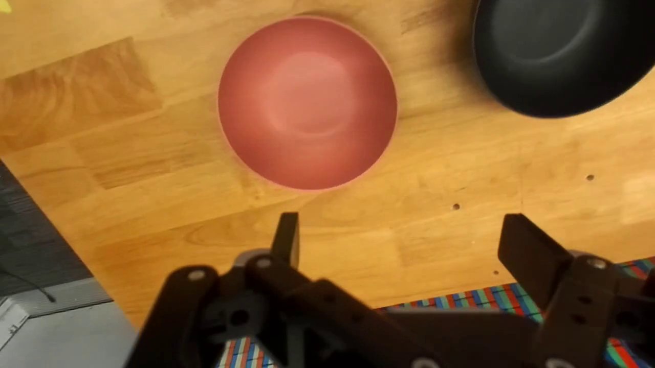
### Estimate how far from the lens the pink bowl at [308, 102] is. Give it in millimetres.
416 millimetres

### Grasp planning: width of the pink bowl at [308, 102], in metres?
0.173 metres

